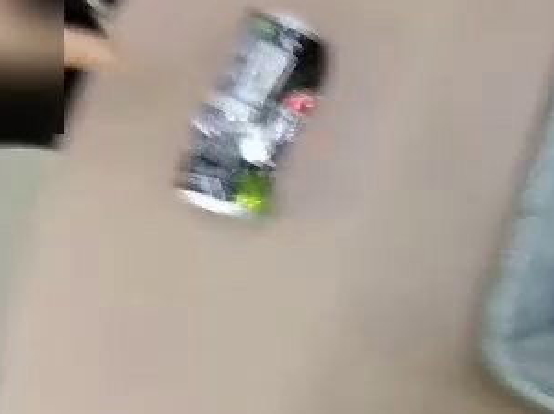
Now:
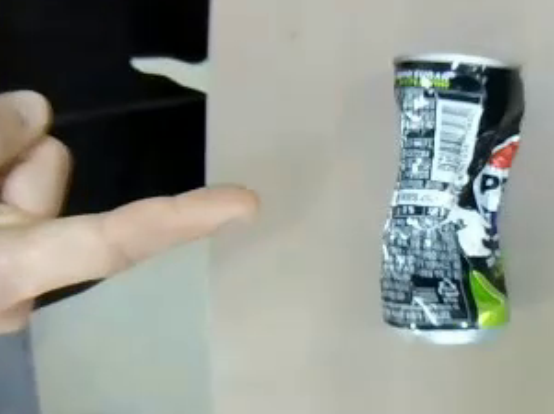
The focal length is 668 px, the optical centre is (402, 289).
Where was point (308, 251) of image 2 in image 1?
[145, 138]
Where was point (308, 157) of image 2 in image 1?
[170, 72]
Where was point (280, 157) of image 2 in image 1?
[152, 67]
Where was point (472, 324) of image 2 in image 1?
[230, 199]
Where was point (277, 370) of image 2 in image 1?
[91, 222]
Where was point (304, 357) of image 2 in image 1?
[114, 217]
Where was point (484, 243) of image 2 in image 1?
[261, 155]
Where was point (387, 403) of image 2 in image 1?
[160, 268]
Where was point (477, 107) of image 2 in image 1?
[284, 55]
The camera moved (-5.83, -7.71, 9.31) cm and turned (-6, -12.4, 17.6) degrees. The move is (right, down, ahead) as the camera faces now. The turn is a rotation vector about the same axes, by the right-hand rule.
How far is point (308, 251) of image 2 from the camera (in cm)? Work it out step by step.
In image 1: (145, 138)
Lens distortion: too large to triangulate
Depth ~ 31.4 cm
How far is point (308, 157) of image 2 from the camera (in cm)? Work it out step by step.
In image 1: (170, 72)
Lens distortion: too large to triangulate
Depth ~ 30.5 cm
